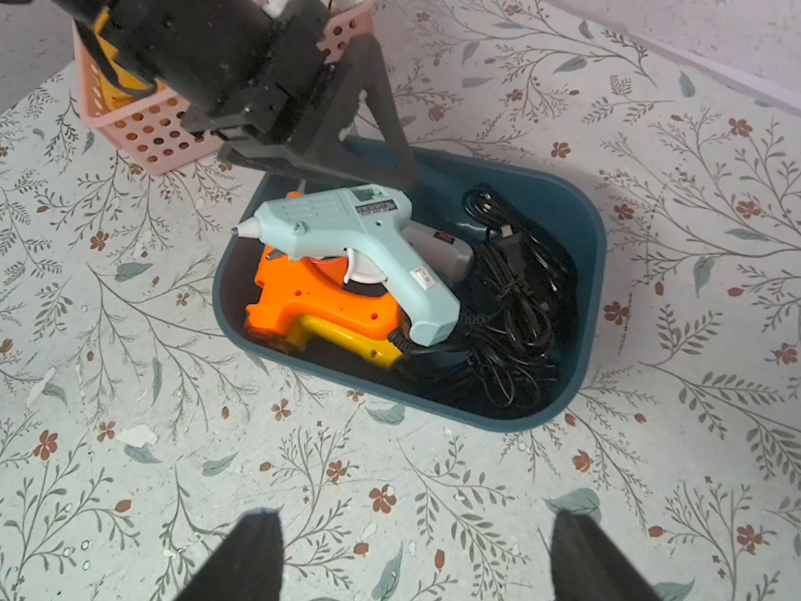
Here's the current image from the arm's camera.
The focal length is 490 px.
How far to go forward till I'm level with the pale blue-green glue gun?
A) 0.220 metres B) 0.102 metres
A) 0.220 metres

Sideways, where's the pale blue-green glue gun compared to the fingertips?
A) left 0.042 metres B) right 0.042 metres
A) left 0.042 metres

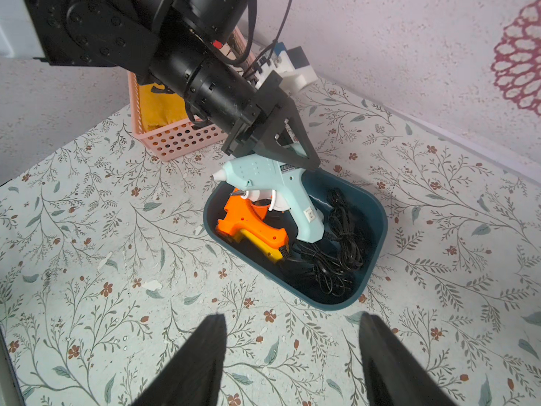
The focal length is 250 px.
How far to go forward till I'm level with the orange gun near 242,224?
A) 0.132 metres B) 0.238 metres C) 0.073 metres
B) 0.238 metres

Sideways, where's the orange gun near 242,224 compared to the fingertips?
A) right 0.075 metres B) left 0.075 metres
B) left 0.075 metres

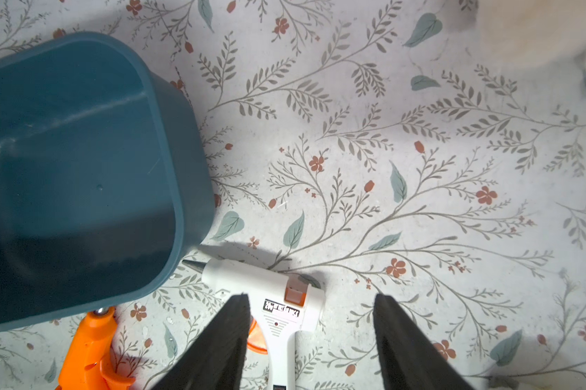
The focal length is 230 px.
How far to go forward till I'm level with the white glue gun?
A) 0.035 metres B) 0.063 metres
B) 0.063 metres

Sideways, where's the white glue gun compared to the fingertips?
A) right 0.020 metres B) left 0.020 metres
B) left 0.020 metres

